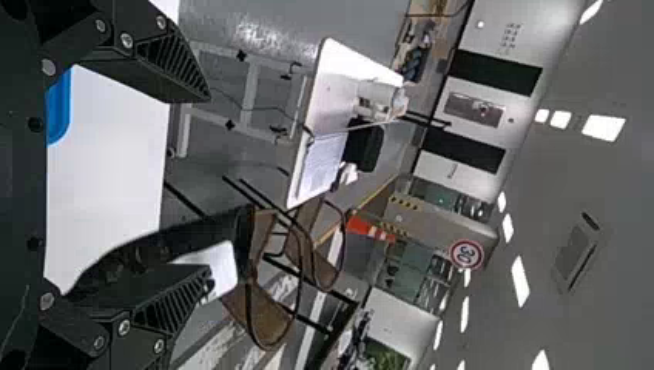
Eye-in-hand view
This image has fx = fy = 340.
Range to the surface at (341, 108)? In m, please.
I'd say 1.347 m.
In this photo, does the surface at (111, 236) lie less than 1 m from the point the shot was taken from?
yes
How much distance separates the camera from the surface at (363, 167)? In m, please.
1.483 m.
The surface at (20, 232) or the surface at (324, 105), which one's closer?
the surface at (20, 232)
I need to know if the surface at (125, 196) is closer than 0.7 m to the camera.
yes
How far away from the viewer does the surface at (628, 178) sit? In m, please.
Around 3.183 m.
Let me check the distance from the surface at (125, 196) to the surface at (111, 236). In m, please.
Approximately 0.066 m.
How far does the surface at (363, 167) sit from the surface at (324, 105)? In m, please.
About 0.395 m apart.
